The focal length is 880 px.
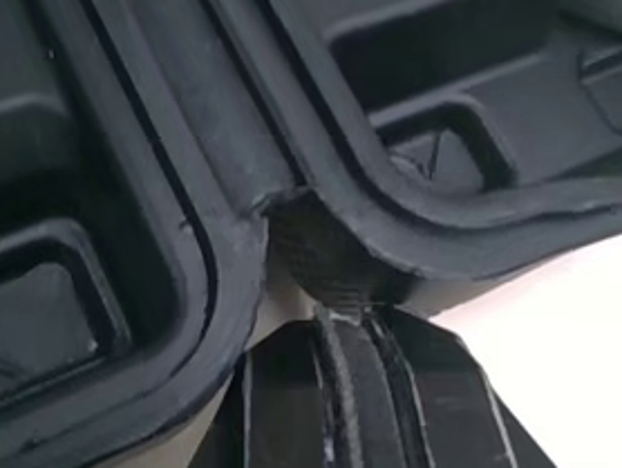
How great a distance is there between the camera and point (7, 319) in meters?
0.096

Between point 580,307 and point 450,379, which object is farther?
point 580,307

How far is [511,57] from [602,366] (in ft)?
0.140

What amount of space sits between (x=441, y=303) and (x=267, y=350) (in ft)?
0.073

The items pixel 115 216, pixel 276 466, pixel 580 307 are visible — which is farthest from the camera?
pixel 580 307

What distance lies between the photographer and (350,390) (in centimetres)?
7.9

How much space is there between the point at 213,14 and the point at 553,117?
5.2cm

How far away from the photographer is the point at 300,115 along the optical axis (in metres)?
0.089

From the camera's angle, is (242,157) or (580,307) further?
(580,307)

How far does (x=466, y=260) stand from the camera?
0.087 m

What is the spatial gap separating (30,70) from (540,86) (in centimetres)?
6.8

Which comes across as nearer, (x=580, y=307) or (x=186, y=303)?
(x=186, y=303)

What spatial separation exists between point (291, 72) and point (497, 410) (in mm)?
40

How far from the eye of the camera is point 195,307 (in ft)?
0.263

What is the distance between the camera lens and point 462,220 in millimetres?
87

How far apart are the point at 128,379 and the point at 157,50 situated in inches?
1.37

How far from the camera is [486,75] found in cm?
11.9

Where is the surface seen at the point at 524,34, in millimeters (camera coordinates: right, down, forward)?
(28, -26, 118)

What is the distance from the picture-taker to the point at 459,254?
0.087 metres

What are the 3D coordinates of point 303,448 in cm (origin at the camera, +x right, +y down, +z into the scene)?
(-0.1, 1.7, 7.1)

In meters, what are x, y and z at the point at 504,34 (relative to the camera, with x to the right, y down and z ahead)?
(0.025, -0.026, 0.115)

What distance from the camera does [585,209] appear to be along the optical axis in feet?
0.300

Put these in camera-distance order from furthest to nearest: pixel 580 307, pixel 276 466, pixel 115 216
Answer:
pixel 580 307 > pixel 115 216 > pixel 276 466
